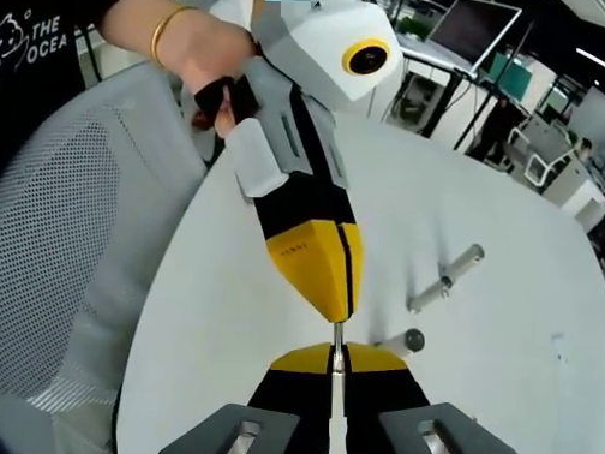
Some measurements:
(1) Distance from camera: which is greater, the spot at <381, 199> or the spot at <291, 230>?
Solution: The spot at <381, 199>
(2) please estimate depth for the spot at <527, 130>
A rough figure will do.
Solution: About 146 centimeters
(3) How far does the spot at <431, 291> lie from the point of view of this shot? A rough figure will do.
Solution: About 21 centimeters
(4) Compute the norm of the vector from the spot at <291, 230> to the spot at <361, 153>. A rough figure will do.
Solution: About 34 centimeters
